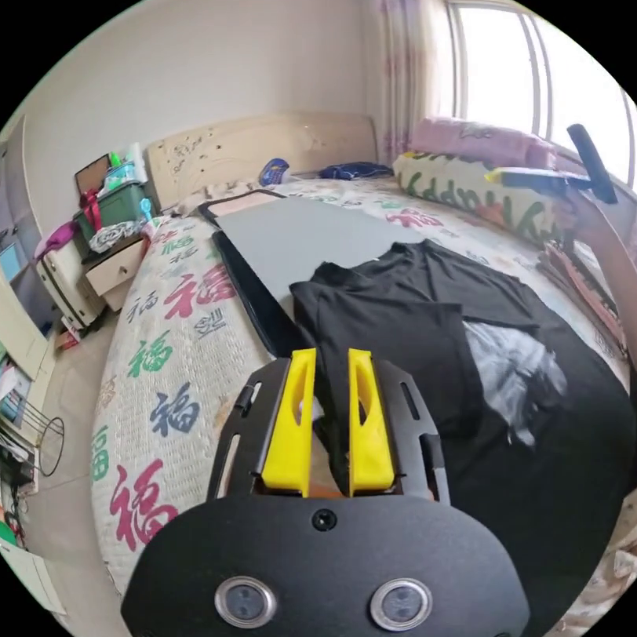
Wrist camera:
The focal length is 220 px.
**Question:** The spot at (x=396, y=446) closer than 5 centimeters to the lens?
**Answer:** No.

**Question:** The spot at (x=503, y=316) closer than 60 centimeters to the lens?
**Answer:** Yes.

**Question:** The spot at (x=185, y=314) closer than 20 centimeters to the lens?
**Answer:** No.

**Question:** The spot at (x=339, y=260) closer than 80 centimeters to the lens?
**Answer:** Yes.

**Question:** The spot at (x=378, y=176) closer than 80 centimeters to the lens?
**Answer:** No.

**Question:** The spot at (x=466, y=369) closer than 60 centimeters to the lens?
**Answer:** Yes.

